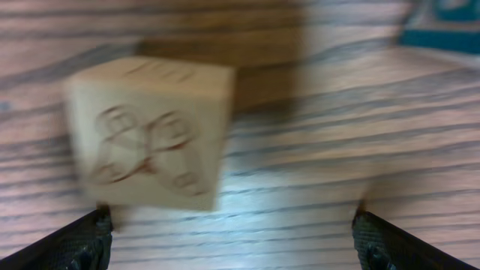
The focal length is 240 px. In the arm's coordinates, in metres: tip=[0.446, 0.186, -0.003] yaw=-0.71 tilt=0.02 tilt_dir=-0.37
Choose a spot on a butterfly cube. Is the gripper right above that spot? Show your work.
Butterfly cube: at (148, 103)
Where the gripper would land: (237, 219)
Offset right in the picture ≈ -0.017 m
Offset up in the picture ≈ 0.057 m
Picture right, in the arm's axes = (cos(yaw), sin(yaw)) = (cos(-0.71), sin(-0.71)) = (0.758, -0.652)
Picture up, in the arm's axes = (-sin(yaw), cos(yaw)) = (0.652, 0.758)
Move = offset right * picture right + offset up * picture up = -0.017 * (0.758, -0.652) + 0.057 * (0.652, 0.758) = (0.024, 0.054) m
Target = tip + move = (0.446, 0.186) + (0.024, 0.054) = (0.470, 0.240) m
Distance to move = sqrt(0.024^2 + 0.054^2) = 0.059 m
Lined up (within 0.02 m)? 0.059 >= 0.02, so no
